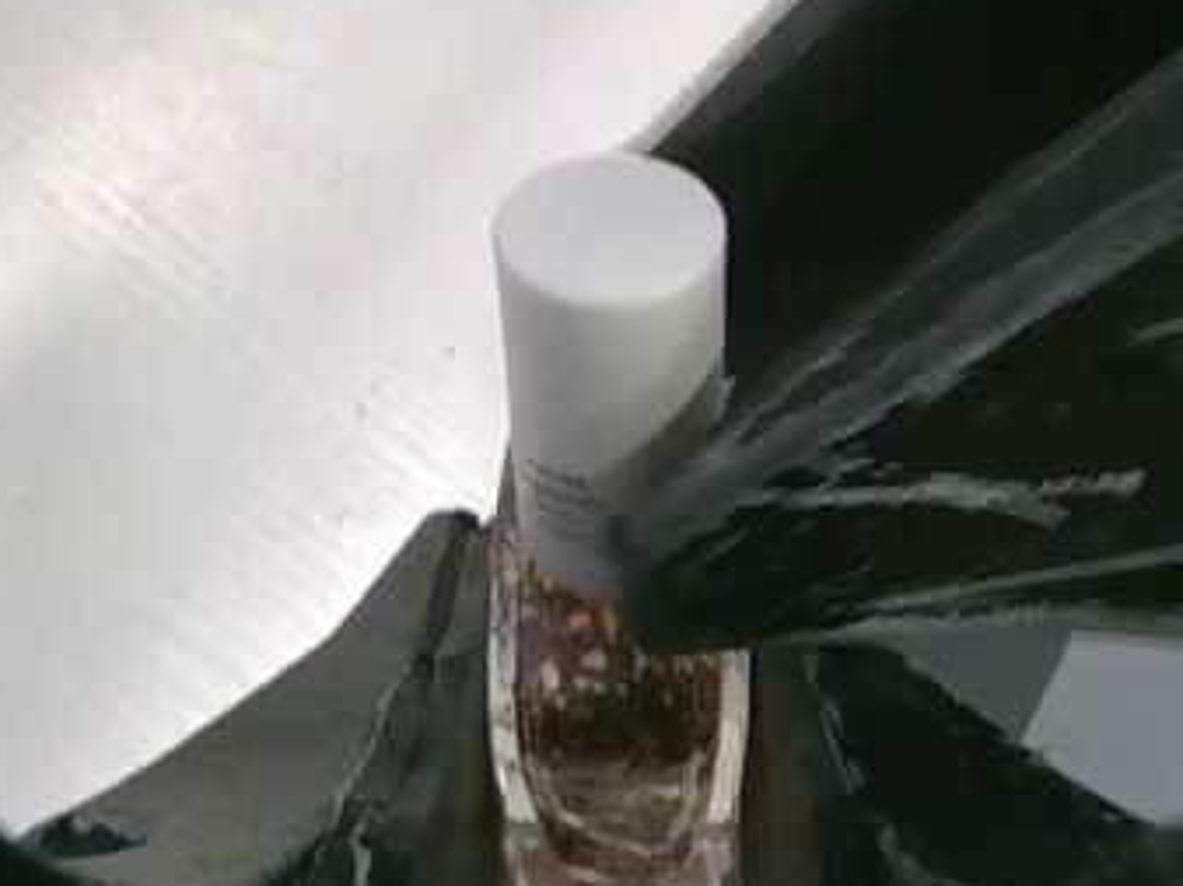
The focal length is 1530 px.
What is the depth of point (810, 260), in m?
0.119
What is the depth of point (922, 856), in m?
0.071
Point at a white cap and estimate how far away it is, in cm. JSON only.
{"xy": [607, 232], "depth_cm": 10.1}
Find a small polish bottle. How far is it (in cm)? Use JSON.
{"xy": [617, 723], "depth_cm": 12.1}
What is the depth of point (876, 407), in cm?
9.6
